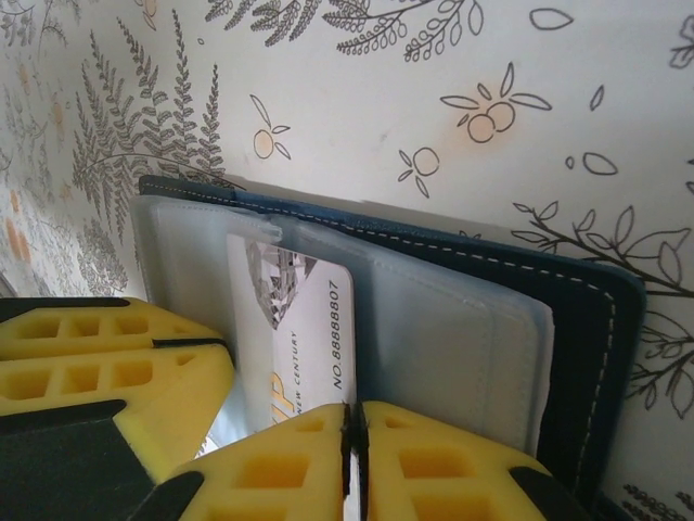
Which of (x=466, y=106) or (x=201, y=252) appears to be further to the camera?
(x=201, y=252)

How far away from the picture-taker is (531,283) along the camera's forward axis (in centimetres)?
7.1

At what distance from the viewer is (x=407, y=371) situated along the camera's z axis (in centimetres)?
8.8

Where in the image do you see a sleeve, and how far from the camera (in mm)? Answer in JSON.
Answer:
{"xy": [445, 337], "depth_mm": 80}

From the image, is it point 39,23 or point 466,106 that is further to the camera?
point 39,23

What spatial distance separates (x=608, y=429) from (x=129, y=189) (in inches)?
7.46

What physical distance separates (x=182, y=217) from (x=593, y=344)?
117 millimetres

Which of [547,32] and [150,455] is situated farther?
[150,455]

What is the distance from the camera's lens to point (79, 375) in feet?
0.365

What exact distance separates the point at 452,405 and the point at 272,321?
0.167ft

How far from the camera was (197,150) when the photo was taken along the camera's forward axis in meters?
0.139

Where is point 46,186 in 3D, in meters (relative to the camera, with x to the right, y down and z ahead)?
(-0.198, -0.048, 0.273)

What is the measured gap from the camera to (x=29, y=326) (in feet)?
0.400

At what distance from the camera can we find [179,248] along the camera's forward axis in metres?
0.141

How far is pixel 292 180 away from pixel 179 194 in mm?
55

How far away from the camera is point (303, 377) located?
10.6 cm

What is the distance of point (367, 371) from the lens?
9.6 cm

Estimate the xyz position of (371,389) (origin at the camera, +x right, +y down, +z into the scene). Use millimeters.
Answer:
(5, 29, 96)
